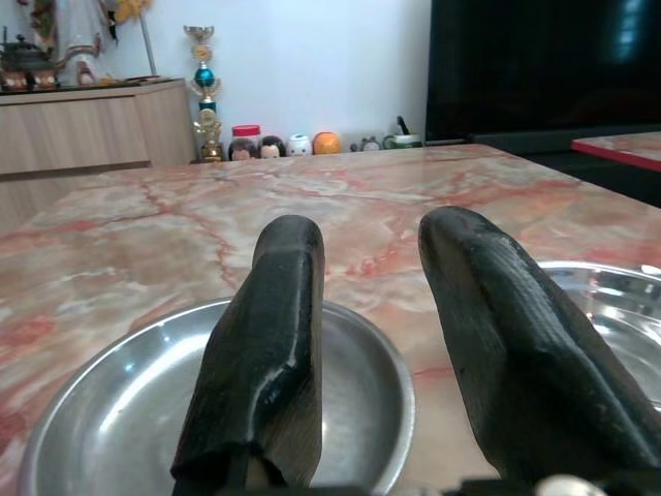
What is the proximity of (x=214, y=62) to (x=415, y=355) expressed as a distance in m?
1.415

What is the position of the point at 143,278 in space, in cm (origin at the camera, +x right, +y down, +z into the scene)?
(-18.8, 3.5, 42.3)

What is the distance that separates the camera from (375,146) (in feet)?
5.170

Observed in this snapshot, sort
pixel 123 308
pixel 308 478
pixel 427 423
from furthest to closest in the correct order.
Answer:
1. pixel 123 308
2. pixel 427 423
3. pixel 308 478

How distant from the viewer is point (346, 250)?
460 mm

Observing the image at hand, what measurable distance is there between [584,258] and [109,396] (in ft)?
1.408

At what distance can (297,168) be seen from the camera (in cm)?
82.1

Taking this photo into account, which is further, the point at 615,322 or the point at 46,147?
the point at 46,147

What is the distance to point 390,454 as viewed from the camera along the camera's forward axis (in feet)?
0.627

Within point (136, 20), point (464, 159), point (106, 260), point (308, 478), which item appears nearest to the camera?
point (308, 478)

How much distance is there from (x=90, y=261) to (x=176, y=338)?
0.246 meters

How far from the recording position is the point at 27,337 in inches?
13.34

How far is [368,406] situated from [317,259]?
17.4 cm

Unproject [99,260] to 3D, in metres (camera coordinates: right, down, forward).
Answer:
(-0.258, 0.019, 0.470)

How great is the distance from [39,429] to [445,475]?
0.204 m

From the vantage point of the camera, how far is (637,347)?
0.875ft

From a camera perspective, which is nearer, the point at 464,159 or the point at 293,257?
the point at 293,257

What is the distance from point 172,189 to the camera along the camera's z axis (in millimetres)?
736

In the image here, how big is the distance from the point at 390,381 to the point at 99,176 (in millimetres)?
818

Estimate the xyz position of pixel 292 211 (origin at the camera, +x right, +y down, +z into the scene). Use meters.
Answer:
(-0.050, -0.046, 0.589)

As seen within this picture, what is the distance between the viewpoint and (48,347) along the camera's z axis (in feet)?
1.062

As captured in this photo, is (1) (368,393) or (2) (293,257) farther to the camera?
(1) (368,393)

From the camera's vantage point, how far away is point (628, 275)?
28.7 centimetres
